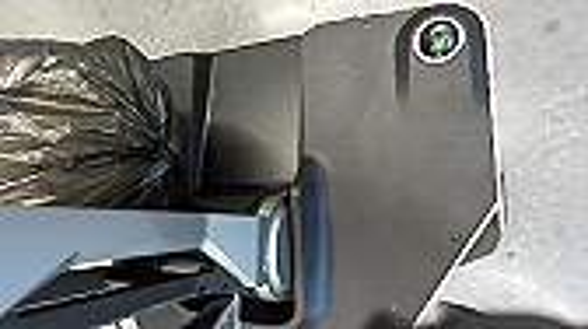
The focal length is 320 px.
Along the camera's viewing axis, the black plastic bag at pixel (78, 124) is 31.3 cm out.
